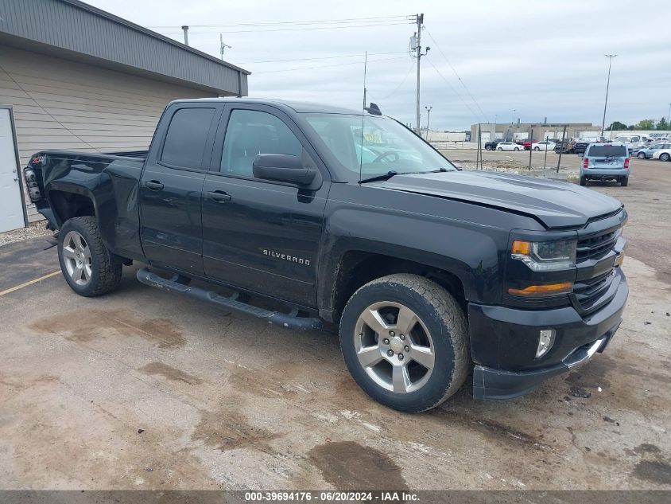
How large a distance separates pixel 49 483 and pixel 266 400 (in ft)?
4.41

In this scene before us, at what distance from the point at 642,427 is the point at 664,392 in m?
0.61

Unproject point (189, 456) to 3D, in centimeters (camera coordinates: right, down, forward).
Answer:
(-82, 115, 297)

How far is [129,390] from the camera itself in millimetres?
3702

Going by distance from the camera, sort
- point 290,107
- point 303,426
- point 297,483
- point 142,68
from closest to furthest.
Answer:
point 297,483 < point 303,426 < point 290,107 < point 142,68

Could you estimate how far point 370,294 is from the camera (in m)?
3.39

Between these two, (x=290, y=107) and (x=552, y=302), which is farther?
(x=290, y=107)

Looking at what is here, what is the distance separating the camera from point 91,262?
5498 mm

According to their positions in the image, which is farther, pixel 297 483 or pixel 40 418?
pixel 40 418

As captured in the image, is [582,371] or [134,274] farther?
[134,274]

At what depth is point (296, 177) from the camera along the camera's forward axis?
3561mm

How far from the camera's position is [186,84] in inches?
605

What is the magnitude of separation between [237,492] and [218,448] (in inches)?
16.4

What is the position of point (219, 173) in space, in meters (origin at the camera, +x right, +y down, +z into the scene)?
(-0.94, -0.63, 4.25)

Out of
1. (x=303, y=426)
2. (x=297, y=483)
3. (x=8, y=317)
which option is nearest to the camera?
(x=297, y=483)

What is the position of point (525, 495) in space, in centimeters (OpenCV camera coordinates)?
(97, 124, 269)

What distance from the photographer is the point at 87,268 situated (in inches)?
219

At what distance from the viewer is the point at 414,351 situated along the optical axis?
328cm

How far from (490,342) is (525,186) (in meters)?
1.28

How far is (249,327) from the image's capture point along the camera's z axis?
4.91 metres

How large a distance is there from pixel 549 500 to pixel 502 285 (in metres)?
1.11

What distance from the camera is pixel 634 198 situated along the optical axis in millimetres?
15899

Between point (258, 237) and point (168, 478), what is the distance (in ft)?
5.82
